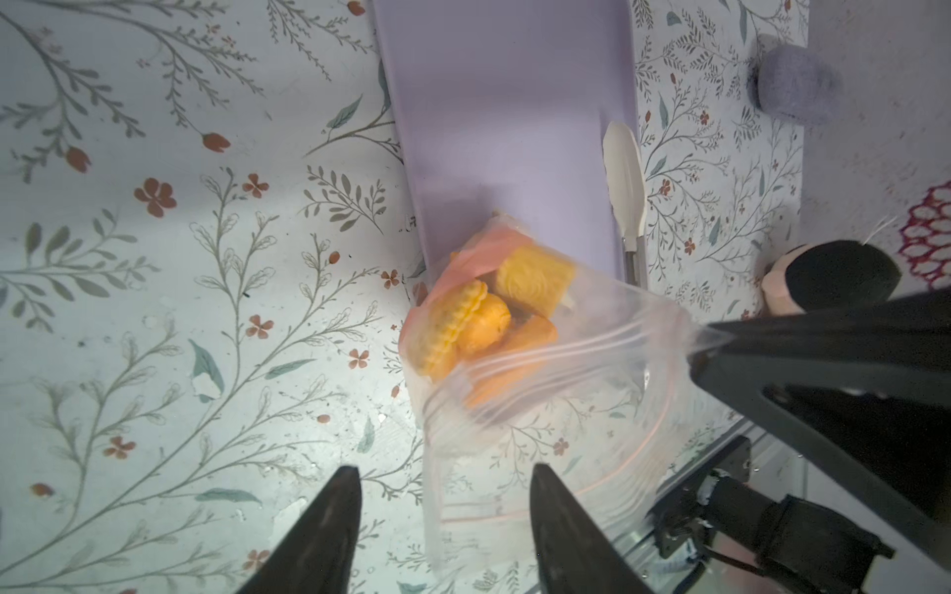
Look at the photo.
Query: 300 mm forward along the gripper axis — would that still leave it short of the tray located at (503,103)?
Result: no
Query: lateral offset of the tray located at (503,103) from the gripper fingers? Measure in mm.
Result: 37 mm to the right
